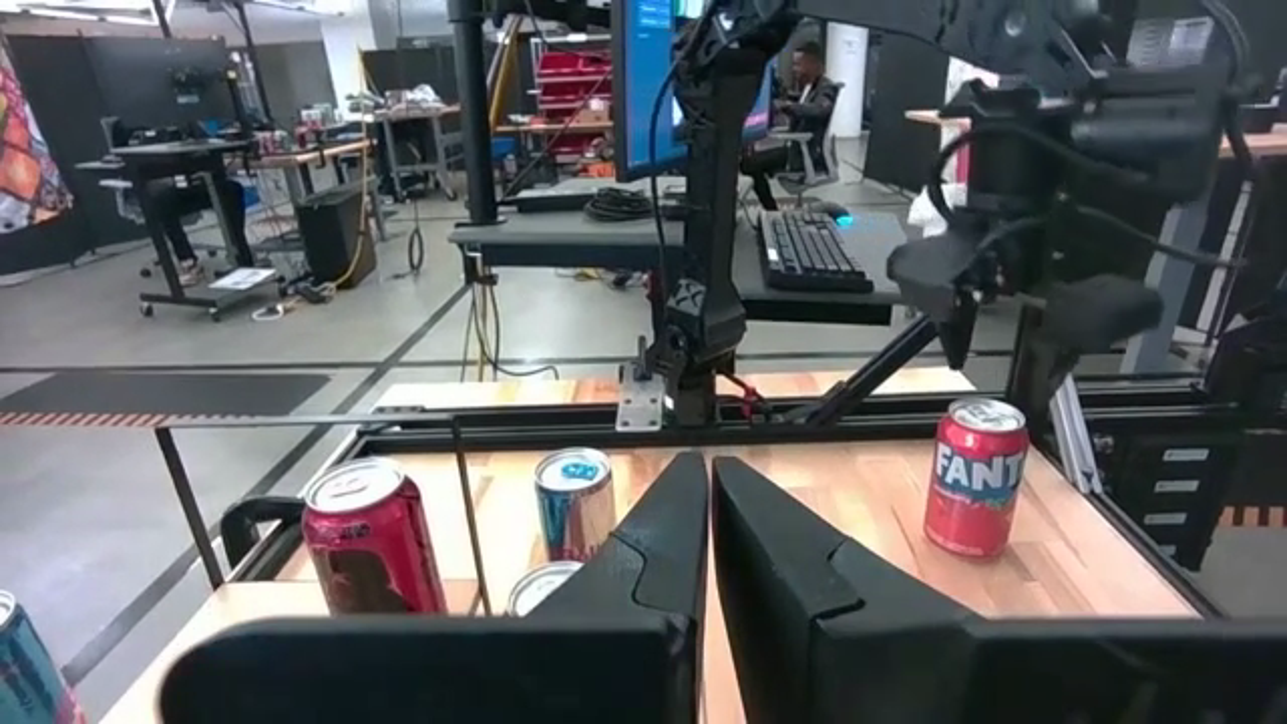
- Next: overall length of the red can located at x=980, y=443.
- 12.6 centimetres
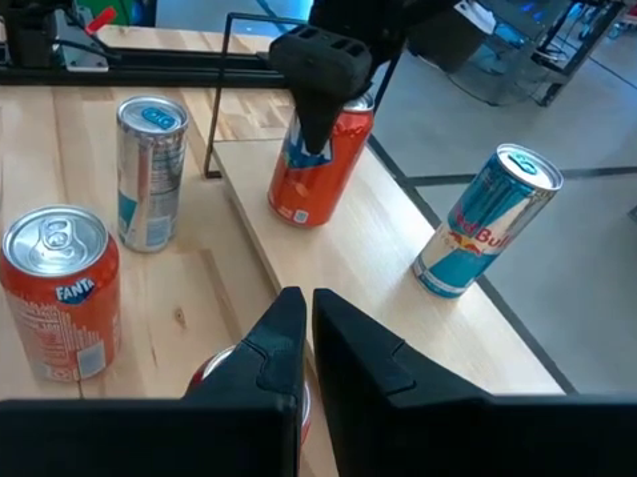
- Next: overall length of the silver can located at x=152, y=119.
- 13.8 centimetres
